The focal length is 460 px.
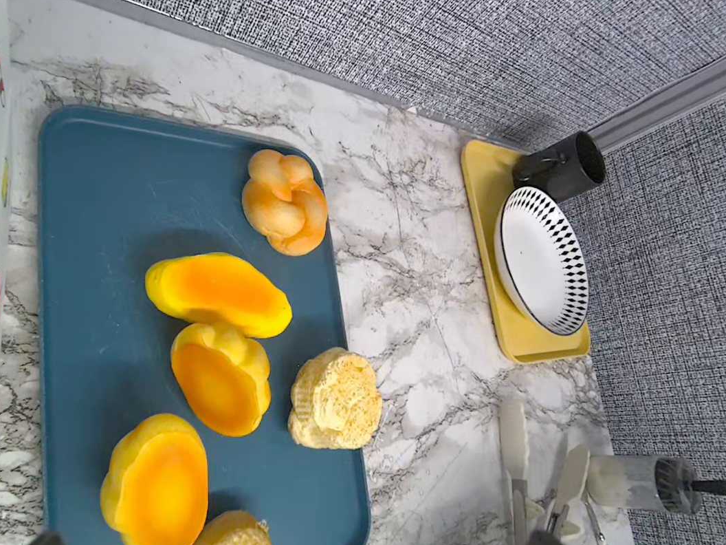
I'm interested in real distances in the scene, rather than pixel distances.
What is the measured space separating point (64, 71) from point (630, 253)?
836 millimetres

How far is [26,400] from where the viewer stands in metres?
0.281

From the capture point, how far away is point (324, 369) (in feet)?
1.271

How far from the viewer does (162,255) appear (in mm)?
367

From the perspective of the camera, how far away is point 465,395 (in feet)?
1.920

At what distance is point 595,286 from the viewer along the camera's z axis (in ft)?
2.852

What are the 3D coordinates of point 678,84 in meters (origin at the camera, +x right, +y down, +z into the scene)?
(0.454, -0.258, 0.784)

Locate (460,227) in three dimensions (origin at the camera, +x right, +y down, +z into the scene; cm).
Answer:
(12.6, -5.6, 66.2)

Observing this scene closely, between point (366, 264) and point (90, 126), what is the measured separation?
306 millimetres

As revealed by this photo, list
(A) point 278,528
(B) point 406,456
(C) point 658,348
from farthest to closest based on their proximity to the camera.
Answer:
(C) point 658,348
(B) point 406,456
(A) point 278,528

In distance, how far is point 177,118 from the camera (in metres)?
0.413

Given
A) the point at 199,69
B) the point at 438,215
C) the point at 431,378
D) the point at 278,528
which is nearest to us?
the point at 278,528

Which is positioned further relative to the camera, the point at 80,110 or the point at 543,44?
the point at 543,44

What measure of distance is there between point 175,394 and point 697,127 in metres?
0.819

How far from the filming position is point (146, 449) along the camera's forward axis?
10.49 inches

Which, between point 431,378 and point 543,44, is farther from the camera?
point 543,44

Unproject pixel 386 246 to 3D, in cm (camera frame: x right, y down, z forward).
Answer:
(2.4, -2.7, 55.7)

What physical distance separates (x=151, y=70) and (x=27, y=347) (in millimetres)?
258

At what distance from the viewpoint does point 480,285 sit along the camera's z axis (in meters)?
0.660

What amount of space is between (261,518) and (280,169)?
291mm

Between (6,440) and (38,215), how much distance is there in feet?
0.496

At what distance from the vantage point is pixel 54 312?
30.2cm
